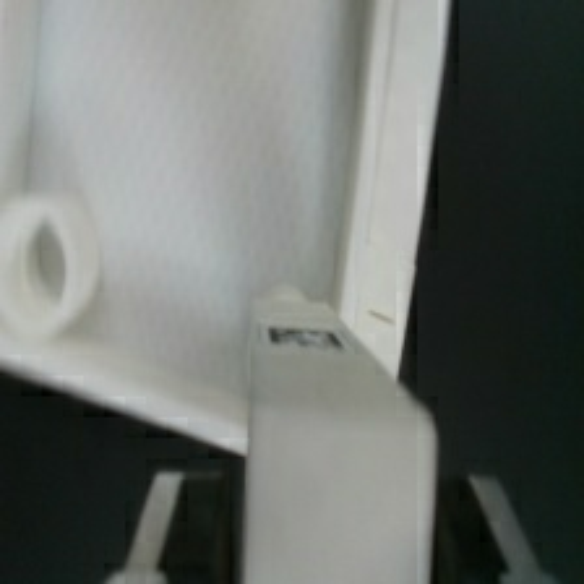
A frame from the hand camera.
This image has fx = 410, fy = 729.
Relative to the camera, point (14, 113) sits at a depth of 7 in.
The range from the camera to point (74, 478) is 8 in.
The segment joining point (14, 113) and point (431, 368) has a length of 8 in.
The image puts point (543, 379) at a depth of 8 in.
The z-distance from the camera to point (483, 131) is 8 in.
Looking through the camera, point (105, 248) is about 7 in away.
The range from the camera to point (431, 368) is 8 in.
